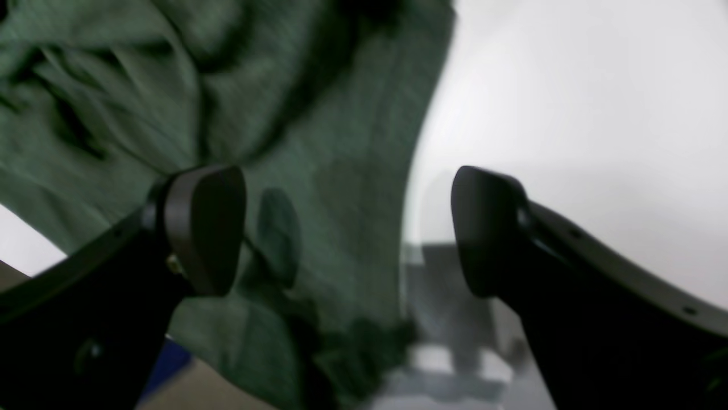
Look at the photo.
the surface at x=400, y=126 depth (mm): 170
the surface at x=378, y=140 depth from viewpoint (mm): 170
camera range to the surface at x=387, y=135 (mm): 170
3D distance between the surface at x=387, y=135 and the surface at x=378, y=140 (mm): 5
